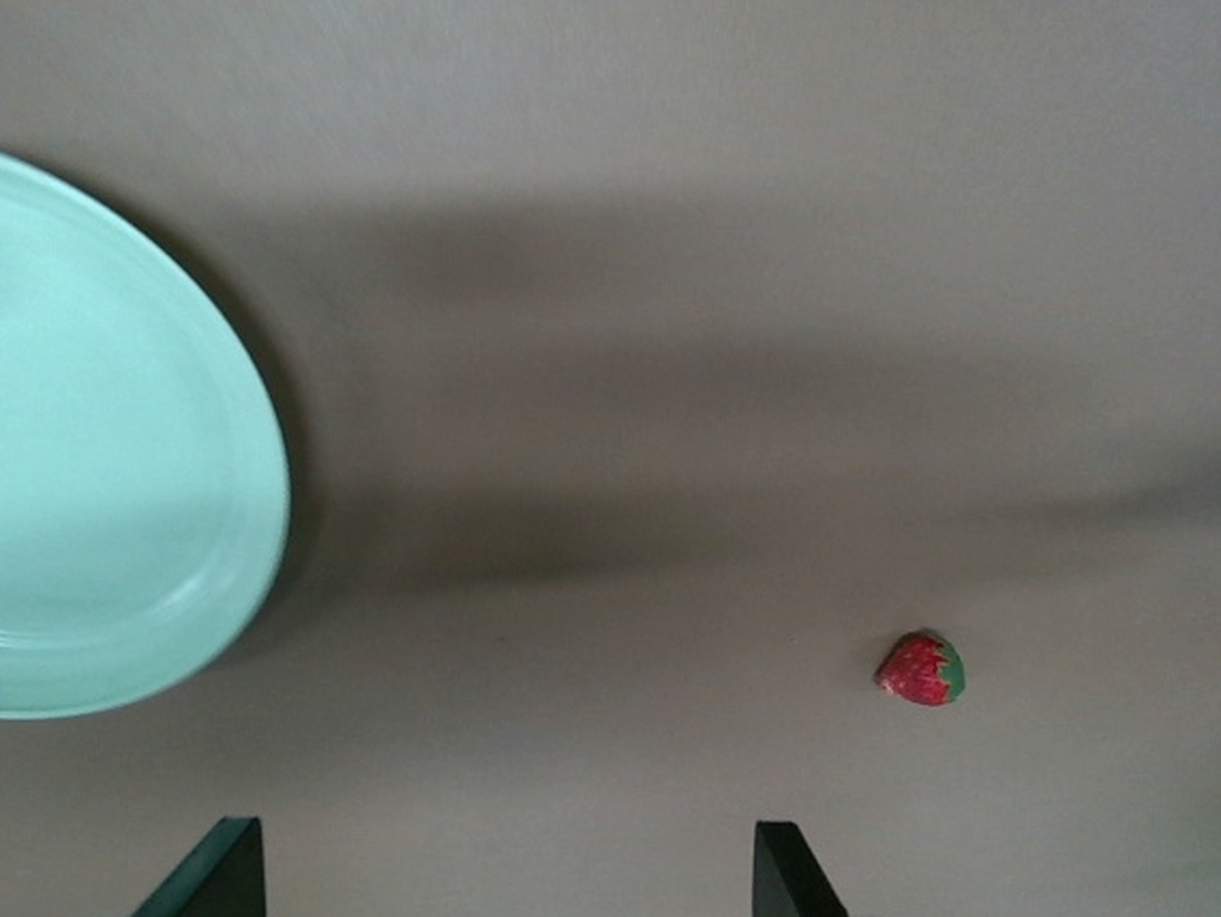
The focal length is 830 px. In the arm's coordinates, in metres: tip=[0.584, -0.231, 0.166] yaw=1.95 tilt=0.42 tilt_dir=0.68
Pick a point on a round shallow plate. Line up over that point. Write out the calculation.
Round shallow plate: pixel (82, 483)
Spot straight below the gripper: (474, 476)
Gap right in the image ≈ -0.139 m
Gap up in the image ≈ 0.011 m
Image right, in the arm's axes = (cos(yaw), sin(yaw)) = (cos(1.95), sin(1.95)) = (-0.370, 0.929)
Image up, in the arm's axes = (-sin(yaw), cos(yaw)) = (-0.929, -0.370)
Move = gap right × image right + gap up × image up = -0.139 × (-0.370, 0.929) + 0.011 × (-0.929, -0.370) = (0.041, -0.133) m
New position = tip + move = (0.584, -0.231) + (0.041, -0.133) = (0.625, -0.364) m
Distance to move = √(0.041² + (-0.133)²) = 0.139 m
Already lined up (within 0.02 m)? 0.139 ≥ 0.02, so no
